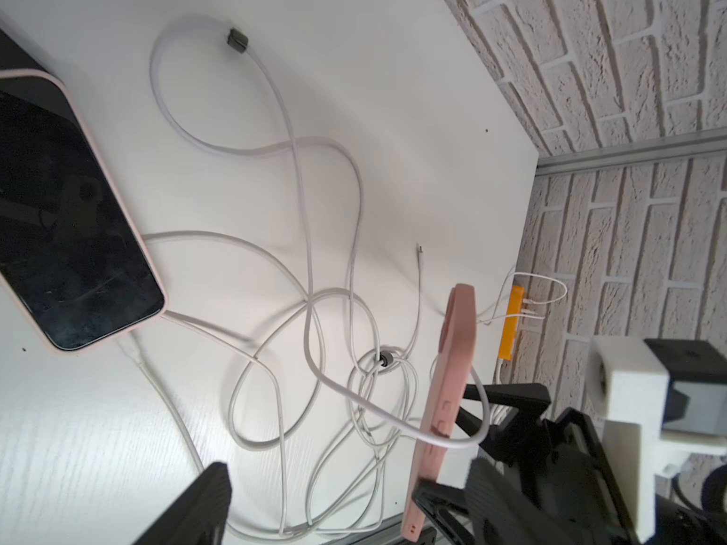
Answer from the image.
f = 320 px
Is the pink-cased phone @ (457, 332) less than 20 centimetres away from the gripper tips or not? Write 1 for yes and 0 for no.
1
